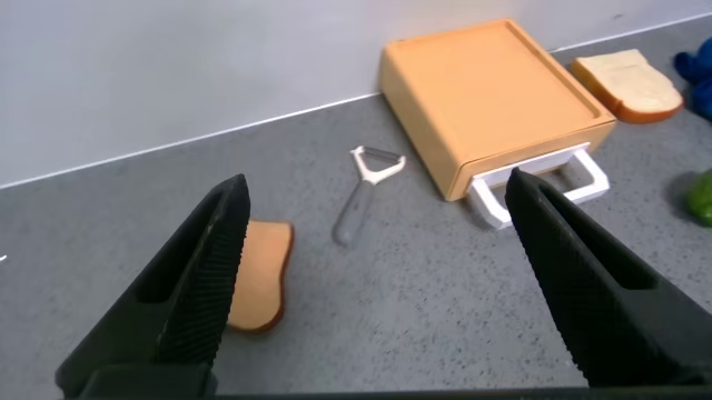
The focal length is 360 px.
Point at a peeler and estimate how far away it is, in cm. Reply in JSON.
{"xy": [352, 217], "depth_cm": 39.4}
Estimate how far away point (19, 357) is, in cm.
33.5
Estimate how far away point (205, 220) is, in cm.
9.4
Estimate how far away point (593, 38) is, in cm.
58.7
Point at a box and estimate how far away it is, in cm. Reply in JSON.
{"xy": [493, 107], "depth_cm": 40.8}
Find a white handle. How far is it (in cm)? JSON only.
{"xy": [572, 157], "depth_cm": 41.1}
